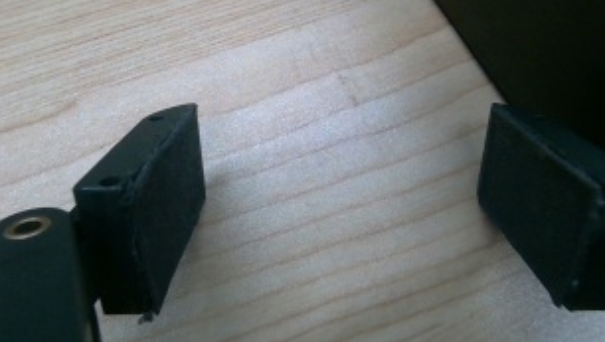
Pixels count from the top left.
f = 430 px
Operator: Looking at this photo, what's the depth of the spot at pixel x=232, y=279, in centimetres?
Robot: 9.8
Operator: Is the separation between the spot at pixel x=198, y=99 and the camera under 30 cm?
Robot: yes
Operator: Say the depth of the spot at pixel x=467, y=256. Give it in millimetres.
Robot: 99
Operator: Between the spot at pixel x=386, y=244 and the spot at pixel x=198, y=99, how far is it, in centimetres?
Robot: 6.2
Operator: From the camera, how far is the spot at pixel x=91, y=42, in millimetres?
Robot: 123
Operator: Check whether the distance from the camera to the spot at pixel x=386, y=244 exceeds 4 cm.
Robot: yes
